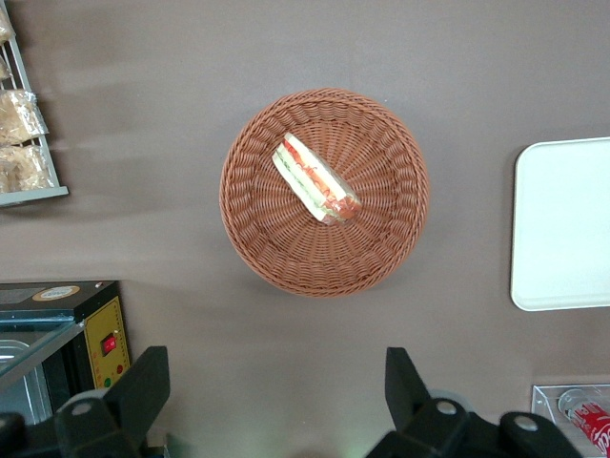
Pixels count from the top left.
<question>What's the left-right and up-down distance between where the gripper is pointing and the sandwich?</question>
<answer>Right by 24 millimetres, up by 69 millimetres.</answer>
<question>How far forward, along the gripper's axis, is the sandwich from the tips of the jaws?</question>
<answer>314 millimetres.</answer>
